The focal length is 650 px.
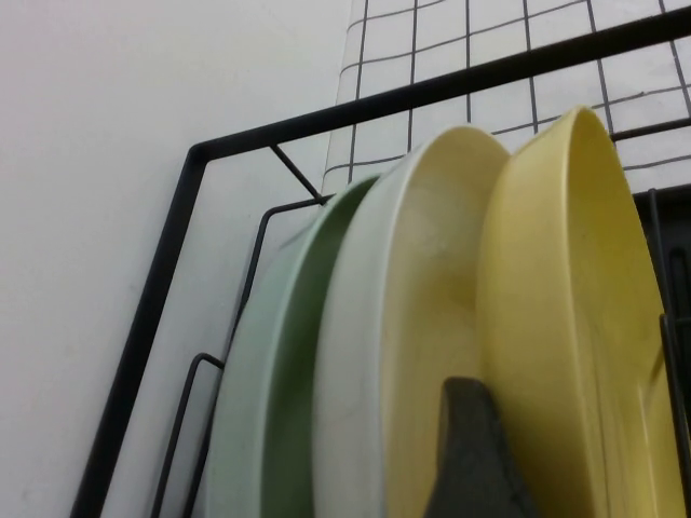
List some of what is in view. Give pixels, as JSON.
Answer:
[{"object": "cream plate", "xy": [410, 324]}, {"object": "green plate", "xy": [276, 378]}]

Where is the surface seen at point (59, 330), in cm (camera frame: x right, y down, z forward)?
(-11.4, 2.6, 26.2)

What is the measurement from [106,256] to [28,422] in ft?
0.261

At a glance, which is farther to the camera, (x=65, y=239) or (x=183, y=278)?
(x=183, y=278)

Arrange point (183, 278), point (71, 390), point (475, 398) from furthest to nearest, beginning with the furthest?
point (183, 278) → point (71, 390) → point (475, 398)

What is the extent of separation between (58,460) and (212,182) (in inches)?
7.27

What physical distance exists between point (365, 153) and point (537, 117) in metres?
0.126

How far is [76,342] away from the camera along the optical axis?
268mm

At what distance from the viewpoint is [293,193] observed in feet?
1.546

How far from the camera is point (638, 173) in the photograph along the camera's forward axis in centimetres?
36.9

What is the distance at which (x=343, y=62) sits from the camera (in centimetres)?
57.6

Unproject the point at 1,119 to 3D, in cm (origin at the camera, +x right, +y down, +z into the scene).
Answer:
(-13.3, -5.6, 25.5)

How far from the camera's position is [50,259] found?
0.264 m

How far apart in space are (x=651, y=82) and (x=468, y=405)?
37.6 cm

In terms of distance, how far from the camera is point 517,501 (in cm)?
7.7

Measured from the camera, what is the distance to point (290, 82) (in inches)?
18.89

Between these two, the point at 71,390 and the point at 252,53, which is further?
the point at 252,53

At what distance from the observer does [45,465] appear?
9.65 inches
